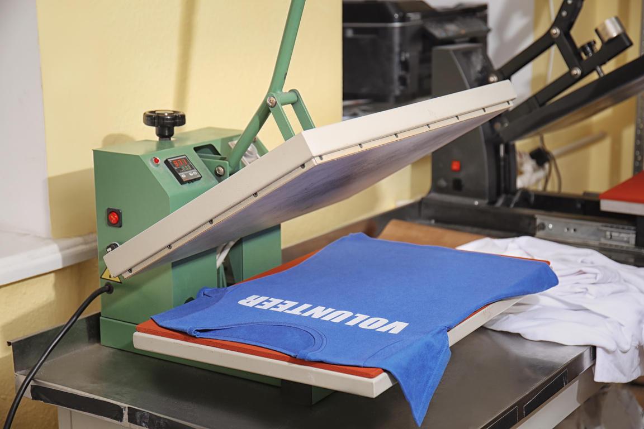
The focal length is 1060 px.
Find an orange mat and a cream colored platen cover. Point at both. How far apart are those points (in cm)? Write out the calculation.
Orange mat: pixel (255, 348), depth ≈ 134.3 cm
Cream colored platen cover: pixel (309, 174), depth ≈ 131.5 cm
Difference across the image ≈ 23.2 cm
Depth difference = 134.3 − 131.5 = 2.8 cm
Total distance = √(difference across the image² + depth difference²) = √(23.2² + 2.8²) = 23.4 cm
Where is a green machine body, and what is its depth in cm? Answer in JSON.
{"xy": [150, 201], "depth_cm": 150.3}
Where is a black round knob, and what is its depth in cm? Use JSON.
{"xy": [164, 122], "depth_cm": 156.9}
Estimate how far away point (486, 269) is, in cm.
159.9
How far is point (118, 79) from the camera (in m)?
1.80
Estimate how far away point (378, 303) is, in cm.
146.8
